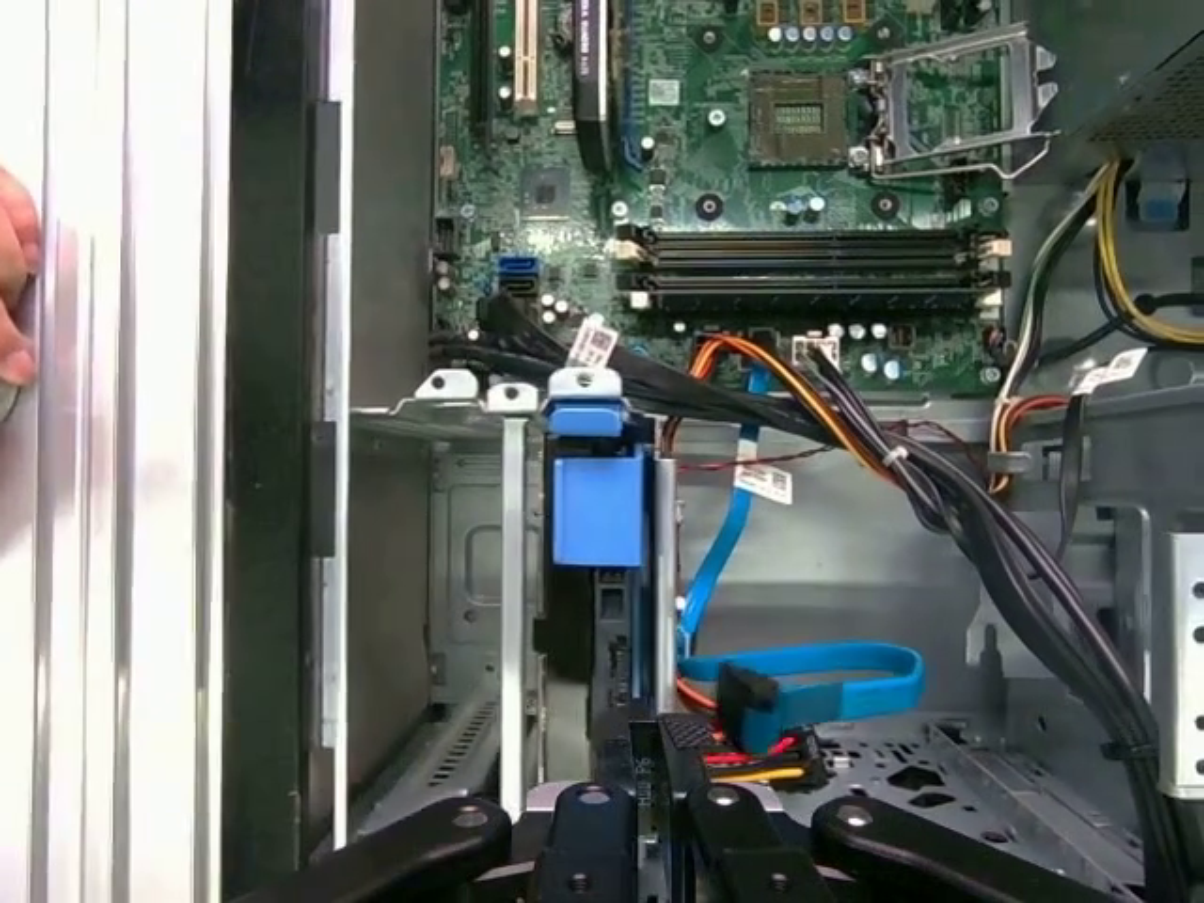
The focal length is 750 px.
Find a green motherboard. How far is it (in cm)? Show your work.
Location: (738, 111)
Opposite edges: (437, 197), (1003, 197)
Size in pixels = 1003 − 437 = 566 px
True size ≈ 24.4 cm
Distance from the camera = focal length × true size ÷ size in pixels = 750 × 24.4 ÷ 566 = 32.3 cm
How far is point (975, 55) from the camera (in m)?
0.32
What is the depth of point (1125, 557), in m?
0.24
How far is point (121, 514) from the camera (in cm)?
35.4
